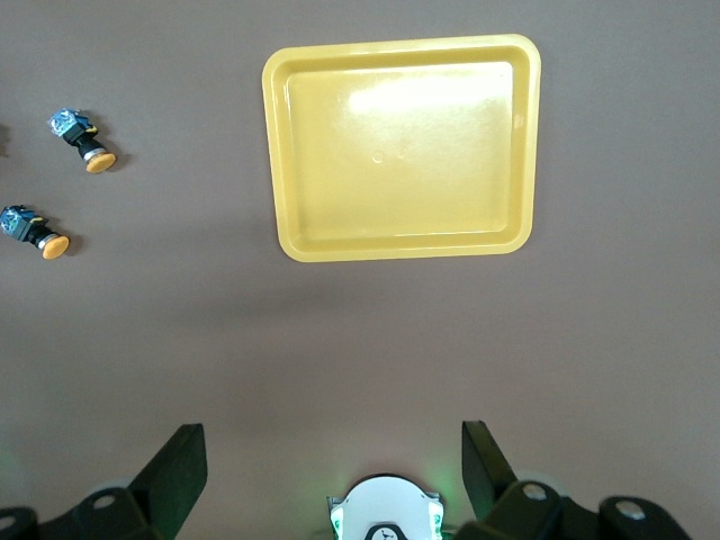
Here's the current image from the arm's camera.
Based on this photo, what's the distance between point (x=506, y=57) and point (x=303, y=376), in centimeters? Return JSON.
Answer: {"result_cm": 51.6}
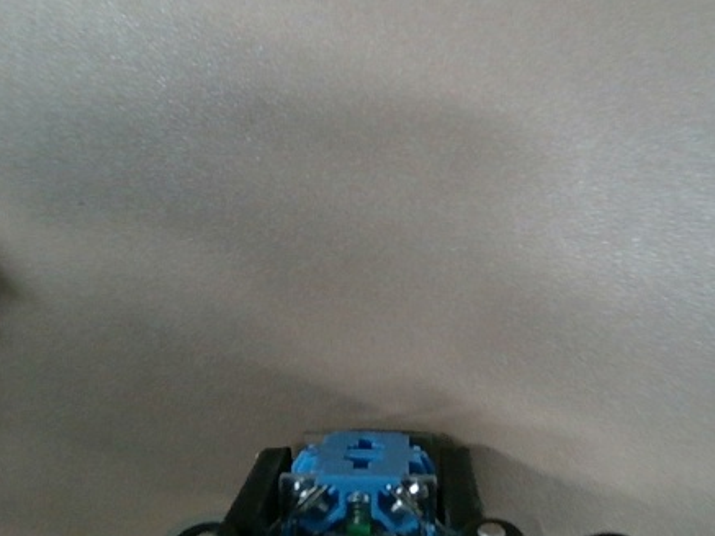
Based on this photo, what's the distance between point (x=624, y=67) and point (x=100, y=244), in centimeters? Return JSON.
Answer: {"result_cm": 13.8}
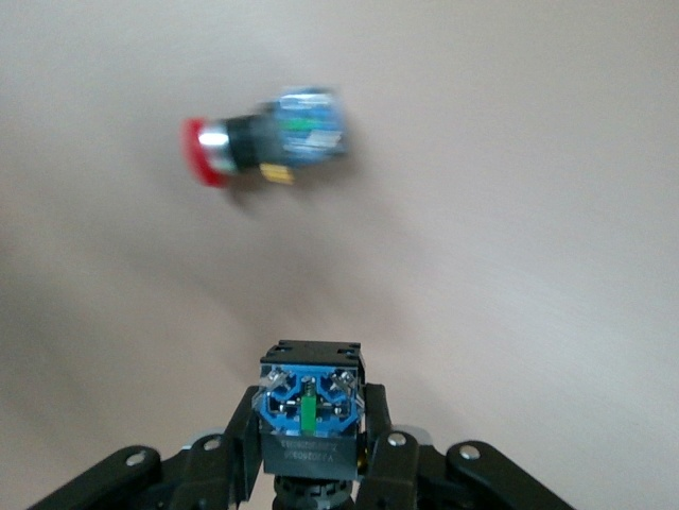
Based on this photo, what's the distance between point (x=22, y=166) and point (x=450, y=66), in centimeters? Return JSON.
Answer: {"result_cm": 26.4}
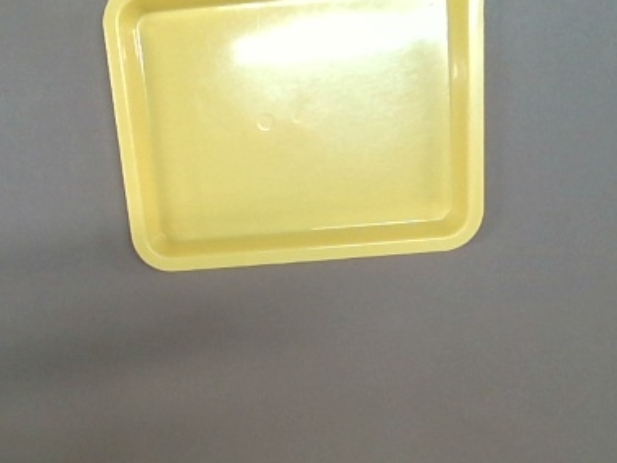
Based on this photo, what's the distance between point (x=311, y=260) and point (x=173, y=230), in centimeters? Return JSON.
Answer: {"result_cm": 14.1}
